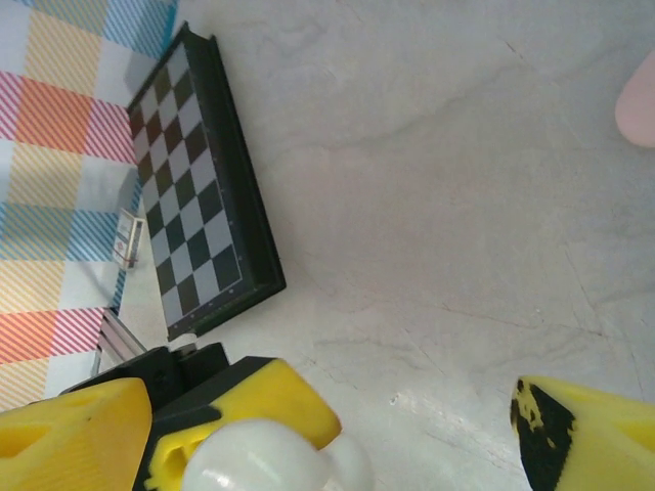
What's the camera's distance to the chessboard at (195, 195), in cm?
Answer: 46.2
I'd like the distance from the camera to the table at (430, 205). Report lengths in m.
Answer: 0.318
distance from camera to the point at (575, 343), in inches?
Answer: 9.8
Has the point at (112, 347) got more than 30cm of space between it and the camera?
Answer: Yes
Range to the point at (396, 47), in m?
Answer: 0.344
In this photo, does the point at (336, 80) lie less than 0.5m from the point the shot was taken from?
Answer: Yes
